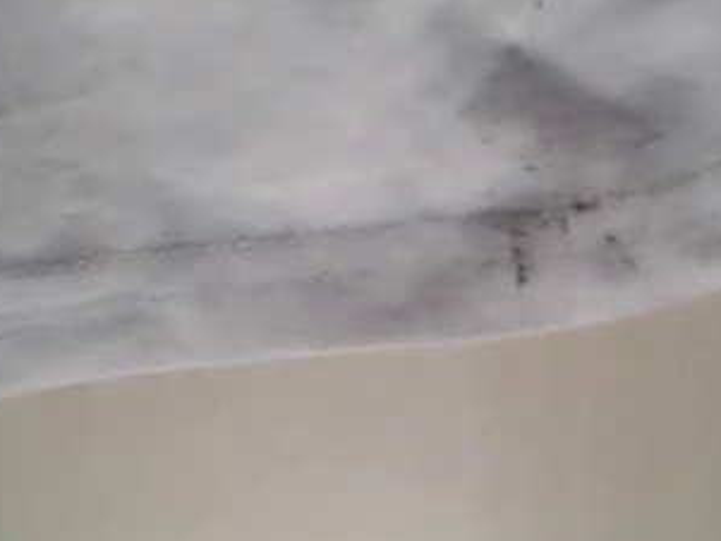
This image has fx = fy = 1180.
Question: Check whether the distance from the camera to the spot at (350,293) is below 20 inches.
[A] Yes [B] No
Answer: A

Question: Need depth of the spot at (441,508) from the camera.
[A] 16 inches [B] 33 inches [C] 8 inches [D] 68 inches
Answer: C

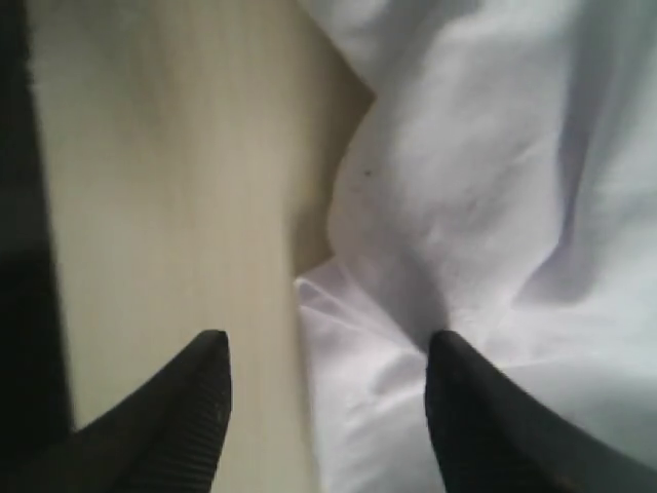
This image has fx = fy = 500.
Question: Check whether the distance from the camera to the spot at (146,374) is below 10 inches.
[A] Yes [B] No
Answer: A

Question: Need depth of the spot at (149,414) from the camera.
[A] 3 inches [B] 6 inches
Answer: A

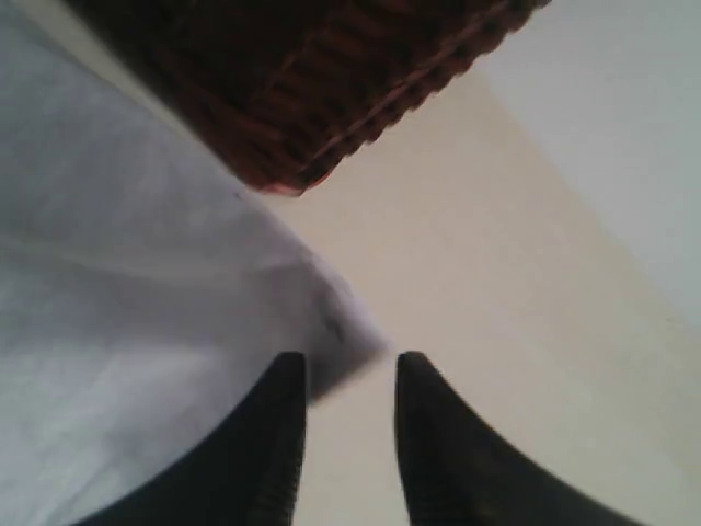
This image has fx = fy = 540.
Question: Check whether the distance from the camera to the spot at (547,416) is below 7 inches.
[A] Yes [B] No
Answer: B

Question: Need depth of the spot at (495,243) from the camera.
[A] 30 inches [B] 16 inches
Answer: B

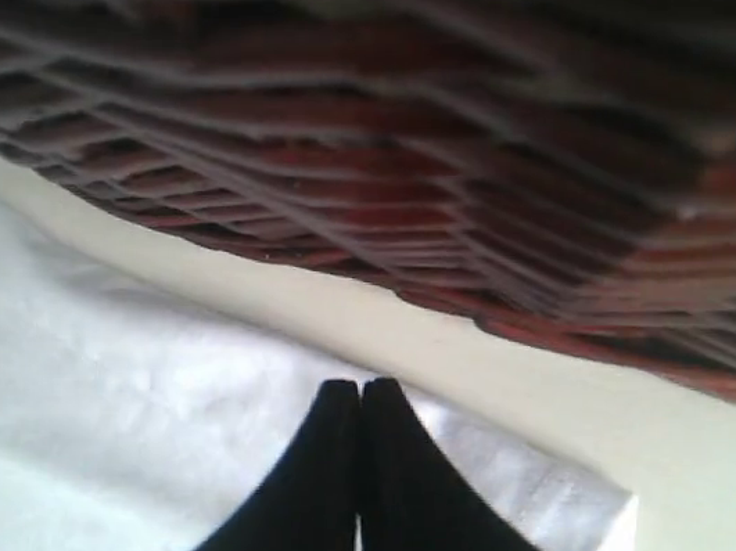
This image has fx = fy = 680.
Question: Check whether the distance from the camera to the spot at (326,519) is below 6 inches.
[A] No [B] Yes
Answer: B

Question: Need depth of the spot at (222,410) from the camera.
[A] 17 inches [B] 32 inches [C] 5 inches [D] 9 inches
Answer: D

